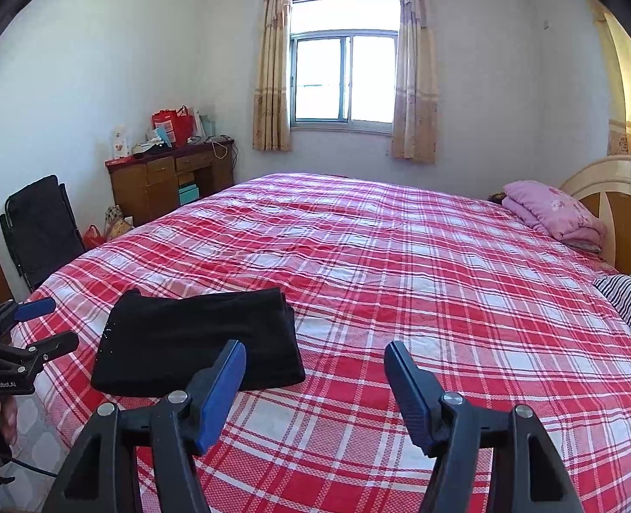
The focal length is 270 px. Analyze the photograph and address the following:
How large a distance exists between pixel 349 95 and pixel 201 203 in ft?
6.075

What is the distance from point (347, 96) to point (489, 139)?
1297 millimetres

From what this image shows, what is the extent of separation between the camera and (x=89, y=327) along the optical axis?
31.2 cm

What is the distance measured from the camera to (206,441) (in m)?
0.058

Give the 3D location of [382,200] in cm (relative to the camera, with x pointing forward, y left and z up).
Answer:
(106.2, -28.0, 23.7)

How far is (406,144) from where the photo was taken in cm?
189.1

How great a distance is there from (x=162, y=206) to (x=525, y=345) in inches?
85.81

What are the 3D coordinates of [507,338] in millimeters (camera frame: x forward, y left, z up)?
(343, -323, -132)

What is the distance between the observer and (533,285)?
19.28 inches

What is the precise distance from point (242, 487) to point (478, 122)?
8.195 ft

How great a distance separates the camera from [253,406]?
0.257m

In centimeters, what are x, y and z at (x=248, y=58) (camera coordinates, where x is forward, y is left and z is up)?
(205.9, 65.7, 201.6)

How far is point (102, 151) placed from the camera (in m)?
1.532

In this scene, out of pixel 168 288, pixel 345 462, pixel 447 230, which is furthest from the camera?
pixel 447 230

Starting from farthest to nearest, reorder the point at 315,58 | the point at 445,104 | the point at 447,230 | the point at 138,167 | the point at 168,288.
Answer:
the point at 315,58 > the point at 445,104 > the point at 138,167 > the point at 447,230 > the point at 168,288

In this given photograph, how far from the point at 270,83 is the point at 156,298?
7.779ft

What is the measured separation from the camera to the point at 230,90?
2.261 m

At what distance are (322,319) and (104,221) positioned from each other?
2.282 meters

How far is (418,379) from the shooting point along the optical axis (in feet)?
0.265

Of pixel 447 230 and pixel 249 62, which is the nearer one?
pixel 447 230

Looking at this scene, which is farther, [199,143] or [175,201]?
[199,143]

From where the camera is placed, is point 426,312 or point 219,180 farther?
point 219,180

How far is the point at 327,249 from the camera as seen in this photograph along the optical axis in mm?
617
